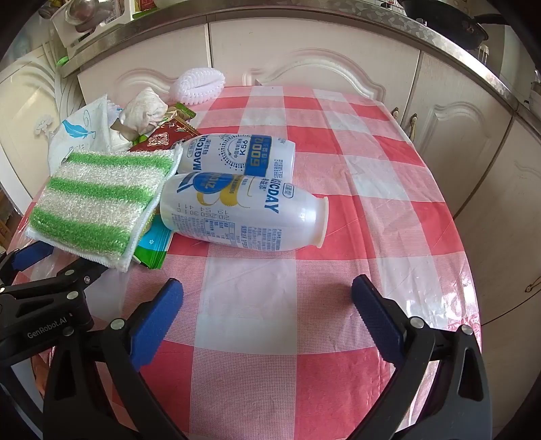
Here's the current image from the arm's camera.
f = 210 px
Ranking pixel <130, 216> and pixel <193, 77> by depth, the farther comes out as pixel <193, 77>.
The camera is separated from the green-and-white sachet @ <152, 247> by 0.119 meters.
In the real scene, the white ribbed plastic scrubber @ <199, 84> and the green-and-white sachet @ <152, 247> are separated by 0.270 meters, point to point.
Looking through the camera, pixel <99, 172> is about 0.109 meters away.
